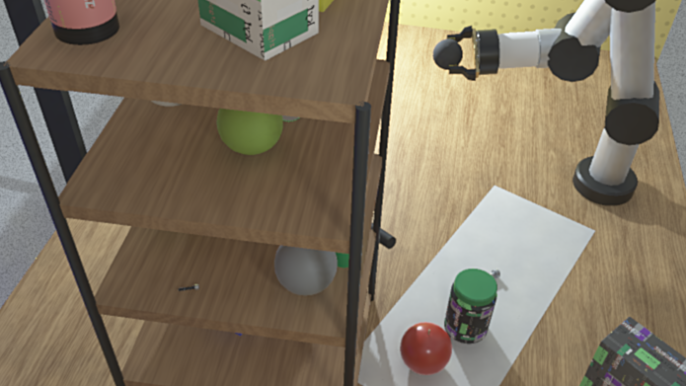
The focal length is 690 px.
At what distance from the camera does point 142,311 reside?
28.89 inches

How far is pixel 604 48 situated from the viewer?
1.747 meters

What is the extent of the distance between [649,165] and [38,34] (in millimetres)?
1226

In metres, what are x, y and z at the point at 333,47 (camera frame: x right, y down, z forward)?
(-0.008, -0.119, 0.571)

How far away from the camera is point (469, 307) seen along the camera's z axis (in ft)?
3.339

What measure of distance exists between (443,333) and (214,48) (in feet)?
2.005

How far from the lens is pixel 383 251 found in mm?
1223

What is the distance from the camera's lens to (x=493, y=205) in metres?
1.316

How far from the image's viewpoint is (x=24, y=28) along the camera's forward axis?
5.901 feet

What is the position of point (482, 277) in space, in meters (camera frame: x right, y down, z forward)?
(0.211, 0.129, 1.037)

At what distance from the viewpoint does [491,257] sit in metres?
1.218

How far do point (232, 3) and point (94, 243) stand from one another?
800 millimetres

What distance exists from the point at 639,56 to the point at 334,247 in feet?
2.519

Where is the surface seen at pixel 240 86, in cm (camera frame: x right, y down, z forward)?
(-7.8, -8.1, 52.6)

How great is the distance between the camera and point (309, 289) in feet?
2.359

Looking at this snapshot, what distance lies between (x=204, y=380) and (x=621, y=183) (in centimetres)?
89.0

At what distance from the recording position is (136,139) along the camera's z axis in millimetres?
710
